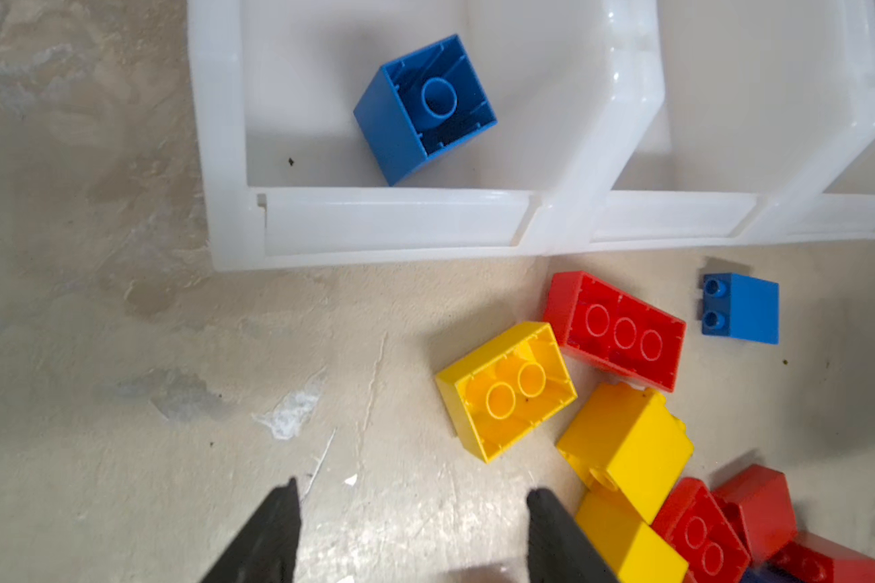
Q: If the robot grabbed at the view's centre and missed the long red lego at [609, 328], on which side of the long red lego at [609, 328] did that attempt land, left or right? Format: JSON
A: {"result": "left"}
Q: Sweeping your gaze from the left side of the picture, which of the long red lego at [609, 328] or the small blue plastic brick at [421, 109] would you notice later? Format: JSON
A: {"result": "the long red lego"}
